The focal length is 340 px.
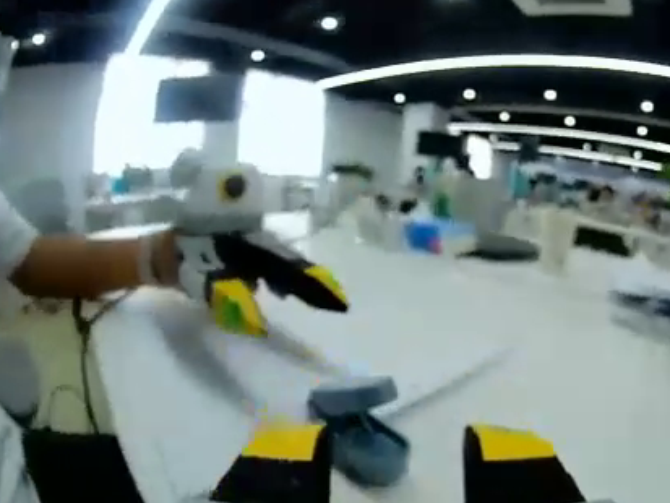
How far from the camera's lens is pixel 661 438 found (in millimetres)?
128

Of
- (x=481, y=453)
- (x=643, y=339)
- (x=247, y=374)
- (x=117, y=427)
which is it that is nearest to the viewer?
(x=481, y=453)

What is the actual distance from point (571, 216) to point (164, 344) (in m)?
0.670

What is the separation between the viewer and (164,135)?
392.0 cm

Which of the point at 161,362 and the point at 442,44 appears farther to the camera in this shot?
the point at 442,44

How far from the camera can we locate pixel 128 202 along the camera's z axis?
2206mm

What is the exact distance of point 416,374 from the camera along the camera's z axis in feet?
0.830

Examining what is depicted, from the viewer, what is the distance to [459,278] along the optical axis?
52.1 cm

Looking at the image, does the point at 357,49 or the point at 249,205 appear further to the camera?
the point at 357,49

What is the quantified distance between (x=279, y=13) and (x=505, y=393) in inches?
171.23

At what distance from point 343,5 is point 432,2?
38.01 inches

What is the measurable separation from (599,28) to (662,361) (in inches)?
147.40

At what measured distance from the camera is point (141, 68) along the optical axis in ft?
11.551

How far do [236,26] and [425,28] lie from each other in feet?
7.564

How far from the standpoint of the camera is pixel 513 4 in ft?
7.681

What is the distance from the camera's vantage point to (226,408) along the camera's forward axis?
20.5 centimetres

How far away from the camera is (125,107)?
3.513m

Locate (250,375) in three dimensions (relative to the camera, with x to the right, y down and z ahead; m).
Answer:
(-0.067, 0.093, 0.246)

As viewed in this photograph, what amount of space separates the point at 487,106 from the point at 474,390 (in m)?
6.067

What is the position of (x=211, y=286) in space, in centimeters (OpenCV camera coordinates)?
(-8.4, 2.2, 22.2)

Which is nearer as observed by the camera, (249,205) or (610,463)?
(610,463)

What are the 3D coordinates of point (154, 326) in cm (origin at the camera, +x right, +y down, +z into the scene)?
(-18.8, 7.3, 31.5)

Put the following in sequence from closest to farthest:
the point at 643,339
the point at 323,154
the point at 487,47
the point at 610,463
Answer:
1. the point at 610,463
2. the point at 643,339
3. the point at 487,47
4. the point at 323,154
